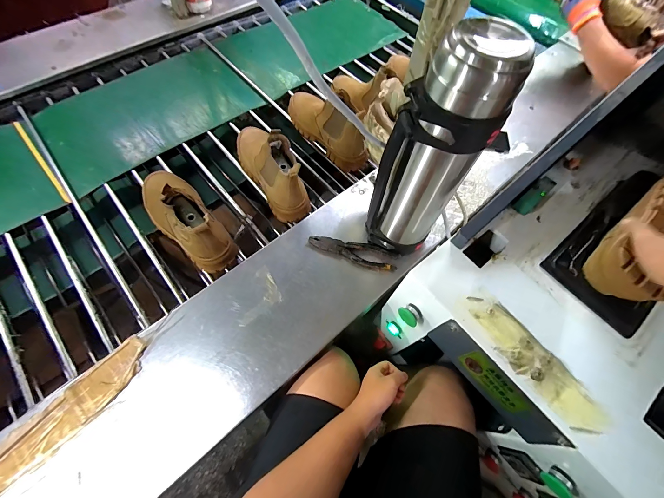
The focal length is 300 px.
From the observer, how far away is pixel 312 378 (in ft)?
1.751

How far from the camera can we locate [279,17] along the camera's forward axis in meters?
0.206

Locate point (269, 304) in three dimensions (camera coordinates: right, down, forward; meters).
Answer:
(-0.122, 0.107, 0.581)

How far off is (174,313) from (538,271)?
640 millimetres

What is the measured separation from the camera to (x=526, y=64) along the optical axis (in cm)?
30.3

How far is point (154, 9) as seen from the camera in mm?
1115

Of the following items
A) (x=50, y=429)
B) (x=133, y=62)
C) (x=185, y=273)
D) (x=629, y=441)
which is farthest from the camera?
(x=185, y=273)

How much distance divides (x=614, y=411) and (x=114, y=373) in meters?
0.753

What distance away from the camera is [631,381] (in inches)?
16.12

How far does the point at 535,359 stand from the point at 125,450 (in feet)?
2.054

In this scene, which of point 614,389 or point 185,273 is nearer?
point 614,389

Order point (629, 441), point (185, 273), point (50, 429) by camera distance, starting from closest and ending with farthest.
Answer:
point (629, 441) < point (50, 429) < point (185, 273)

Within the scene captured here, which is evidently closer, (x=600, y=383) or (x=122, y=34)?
(x=600, y=383)

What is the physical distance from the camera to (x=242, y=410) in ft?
1.619

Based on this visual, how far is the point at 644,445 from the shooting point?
378 mm

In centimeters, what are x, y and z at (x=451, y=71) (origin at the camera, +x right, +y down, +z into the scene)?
(13.2, -19.6, 32.8)

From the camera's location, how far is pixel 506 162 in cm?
80.6

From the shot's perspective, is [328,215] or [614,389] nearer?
[614,389]

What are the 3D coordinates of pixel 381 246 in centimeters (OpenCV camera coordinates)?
(10.7, -0.4, 63.7)

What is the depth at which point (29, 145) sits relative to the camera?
2.657 ft

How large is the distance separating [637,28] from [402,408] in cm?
129.2

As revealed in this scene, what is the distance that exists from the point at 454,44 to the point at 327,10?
1.276 meters

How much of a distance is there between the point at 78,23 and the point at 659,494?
178.2 cm
